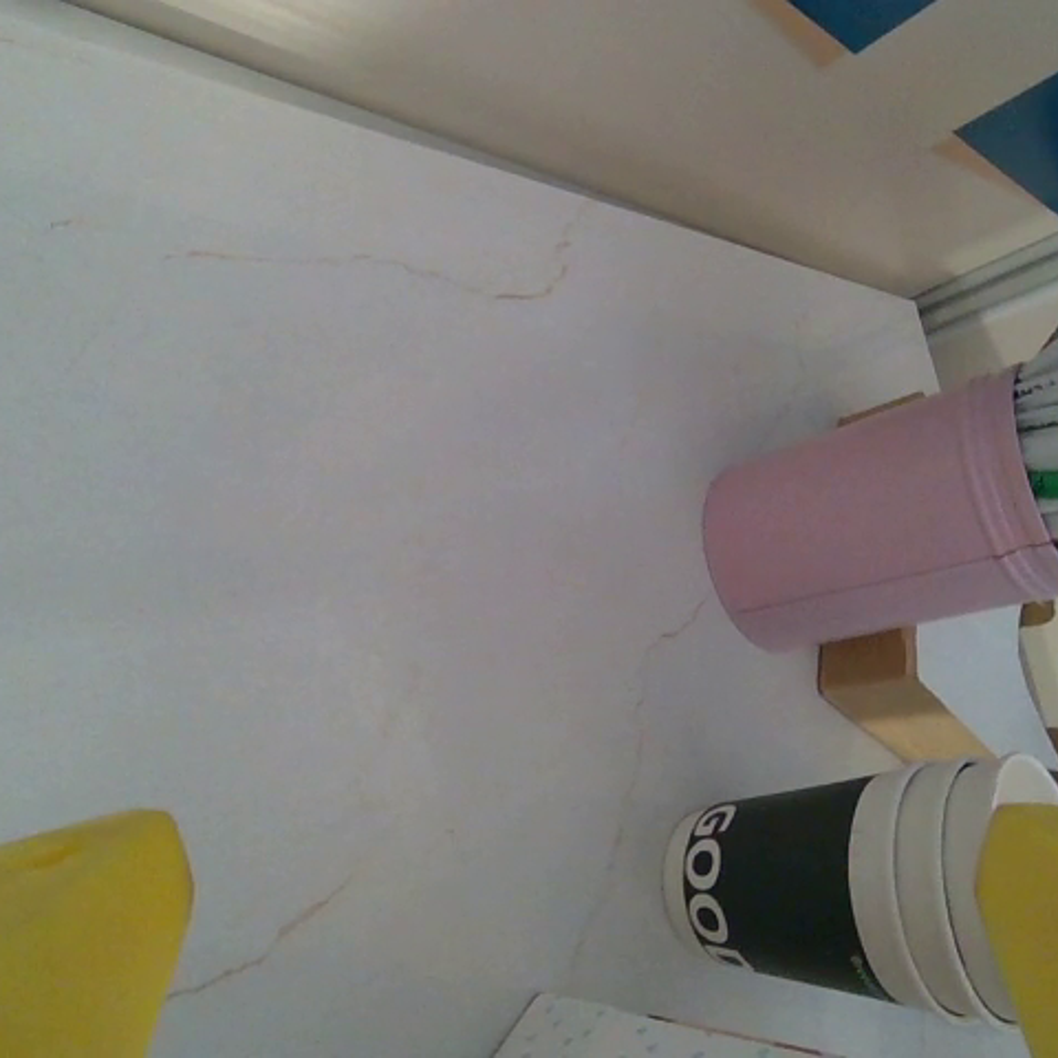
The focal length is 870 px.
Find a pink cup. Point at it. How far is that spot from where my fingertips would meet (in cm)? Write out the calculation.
Where the fingertips would meet: at (582, 850), depth ≈ 9.4 cm
Pink cup: at (898, 519), depth ≈ 37.2 cm
Ahead = object depth - fingertip depth = 37.2 - 9.4 = 27.8 cm
Right of the fingertips ≈ 14.1 cm
Down from the fingertips ≈ -3.9 cm
Distance = √(ahead² + right² + down²) = √(27.8² + 14.1² + (-3.9)²) = 31.4 cm
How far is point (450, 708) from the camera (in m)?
0.310
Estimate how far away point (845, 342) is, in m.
0.630
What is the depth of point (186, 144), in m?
0.293
